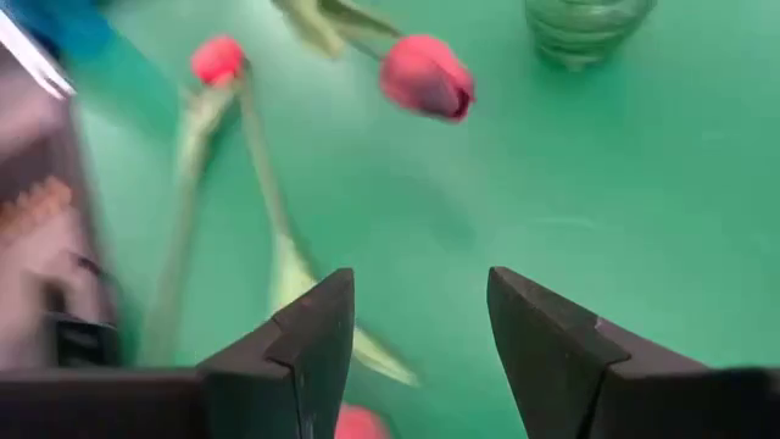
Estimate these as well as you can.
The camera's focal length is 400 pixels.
If a tracker's offset is estimated x minus true x (rightward positive), and it put the estimate on the maroon tulip at x=427, y=83 when the truth was the green vase at x=580, y=28, is the offset negative or positive? -> Negative
For someone standing across from the camera and looking straight back at it, is the green vase at x=580, y=28 to the right or left of the maroon tulip at x=427, y=83? -> Left
